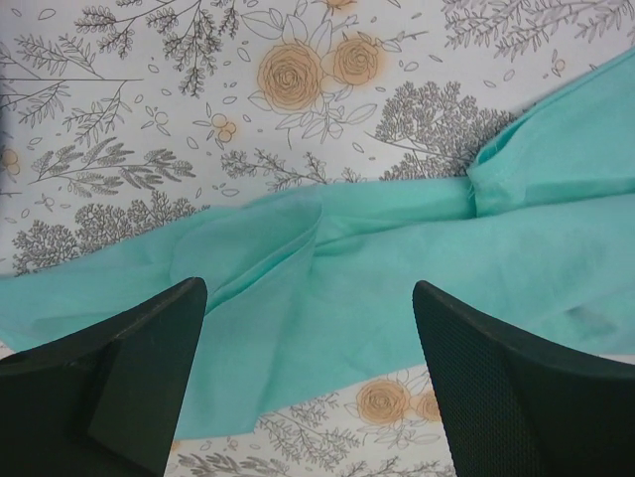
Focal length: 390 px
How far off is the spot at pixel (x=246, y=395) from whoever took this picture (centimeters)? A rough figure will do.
~28 cm

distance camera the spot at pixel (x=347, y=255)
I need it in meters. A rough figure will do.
~0.24 m

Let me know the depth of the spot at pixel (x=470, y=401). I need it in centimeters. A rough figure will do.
~9 cm

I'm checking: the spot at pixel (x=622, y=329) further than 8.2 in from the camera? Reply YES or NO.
YES

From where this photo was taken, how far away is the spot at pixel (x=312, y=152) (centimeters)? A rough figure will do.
~25 cm

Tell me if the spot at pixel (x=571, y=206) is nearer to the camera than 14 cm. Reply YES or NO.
NO

